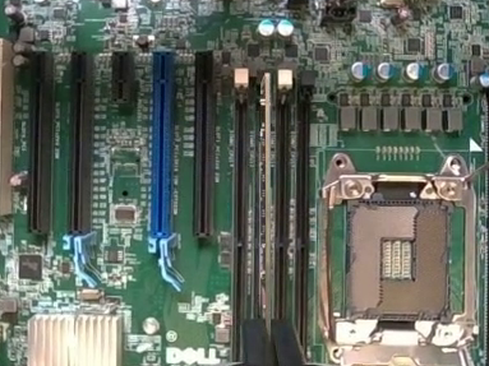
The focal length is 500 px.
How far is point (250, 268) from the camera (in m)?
0.247
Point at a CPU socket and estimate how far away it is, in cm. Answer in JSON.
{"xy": [396, 313], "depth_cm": 24.4}
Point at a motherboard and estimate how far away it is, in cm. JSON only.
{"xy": [176, 161], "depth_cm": 25.2}
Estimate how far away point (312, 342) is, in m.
0.246
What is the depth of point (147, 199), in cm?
25.2
